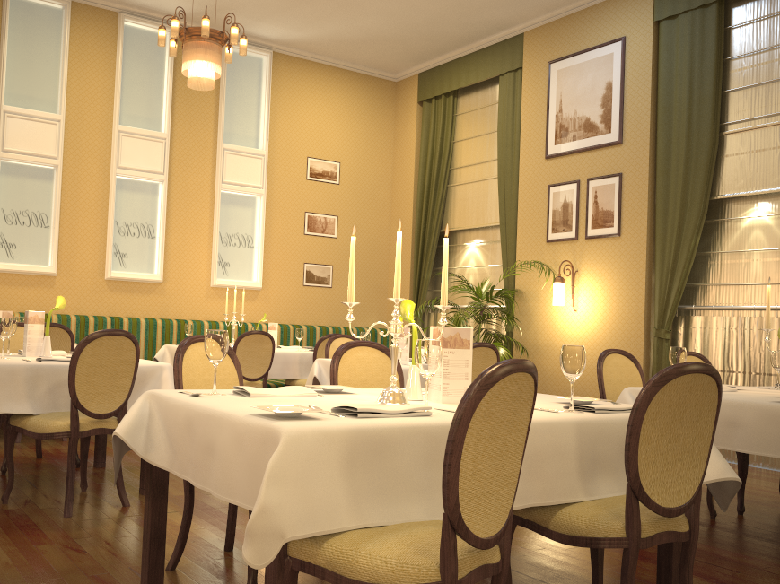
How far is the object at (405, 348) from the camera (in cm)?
605.2
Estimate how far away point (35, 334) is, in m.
4.777
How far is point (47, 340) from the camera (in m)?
4.766
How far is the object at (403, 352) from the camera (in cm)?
575.3
